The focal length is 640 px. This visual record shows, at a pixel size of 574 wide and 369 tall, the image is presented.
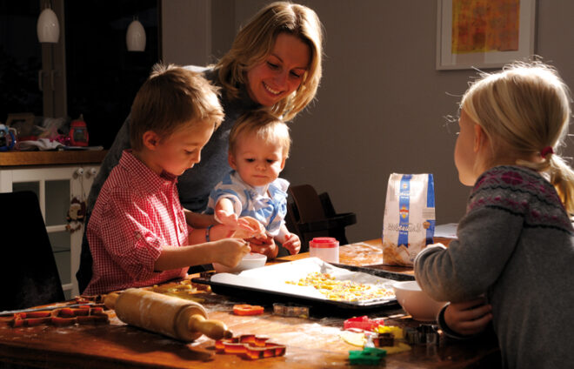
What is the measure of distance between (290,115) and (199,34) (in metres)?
2.57

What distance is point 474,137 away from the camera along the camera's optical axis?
3.91ft

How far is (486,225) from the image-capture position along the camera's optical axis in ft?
3.32

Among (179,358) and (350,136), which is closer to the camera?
(179,358)

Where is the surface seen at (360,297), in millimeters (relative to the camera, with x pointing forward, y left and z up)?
(1286, -148, -227)

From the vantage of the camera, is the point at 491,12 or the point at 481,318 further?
the point at 491,12

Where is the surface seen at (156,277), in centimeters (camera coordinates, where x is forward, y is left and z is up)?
(155, 32, -22)

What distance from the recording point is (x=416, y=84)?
3.92 metres

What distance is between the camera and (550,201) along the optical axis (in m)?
1.04

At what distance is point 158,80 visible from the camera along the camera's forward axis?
5.45 feet

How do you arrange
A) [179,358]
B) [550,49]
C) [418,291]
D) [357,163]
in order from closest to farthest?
[179,358], [418,291], [550,49], [357,163]

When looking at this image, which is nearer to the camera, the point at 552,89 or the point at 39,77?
the point at 552,89

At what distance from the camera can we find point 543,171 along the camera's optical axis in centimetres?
115

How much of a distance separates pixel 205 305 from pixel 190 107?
54 cm

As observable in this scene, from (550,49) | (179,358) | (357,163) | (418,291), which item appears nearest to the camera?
(179,358)

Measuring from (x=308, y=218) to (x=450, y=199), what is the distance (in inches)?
57.4

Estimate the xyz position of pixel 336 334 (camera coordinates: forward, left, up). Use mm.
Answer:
(1085, -84, -256)

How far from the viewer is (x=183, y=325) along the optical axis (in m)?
1.02

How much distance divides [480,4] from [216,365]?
10.8ft

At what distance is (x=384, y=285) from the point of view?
4.67ft

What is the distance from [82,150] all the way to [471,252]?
3.03m

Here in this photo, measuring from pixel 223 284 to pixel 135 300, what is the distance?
0.24 meters

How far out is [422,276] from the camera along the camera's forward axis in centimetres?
111
